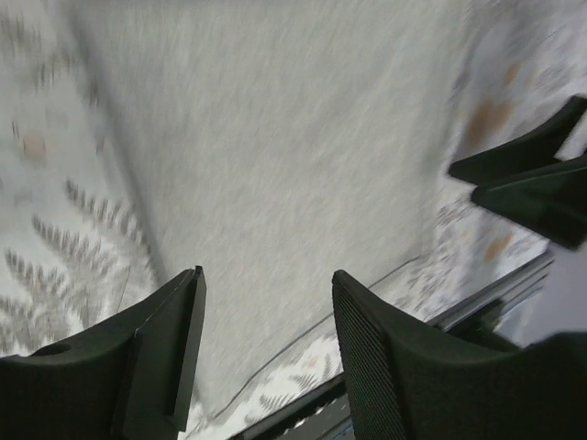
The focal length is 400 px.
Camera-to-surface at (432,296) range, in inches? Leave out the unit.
18.1

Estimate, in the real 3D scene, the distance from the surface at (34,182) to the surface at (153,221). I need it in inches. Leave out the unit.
2.2

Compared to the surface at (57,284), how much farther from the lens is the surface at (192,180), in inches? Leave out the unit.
1.0

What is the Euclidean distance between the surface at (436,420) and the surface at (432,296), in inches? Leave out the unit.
16.9

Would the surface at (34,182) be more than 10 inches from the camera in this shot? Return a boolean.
False

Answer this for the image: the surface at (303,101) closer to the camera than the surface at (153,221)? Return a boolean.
False

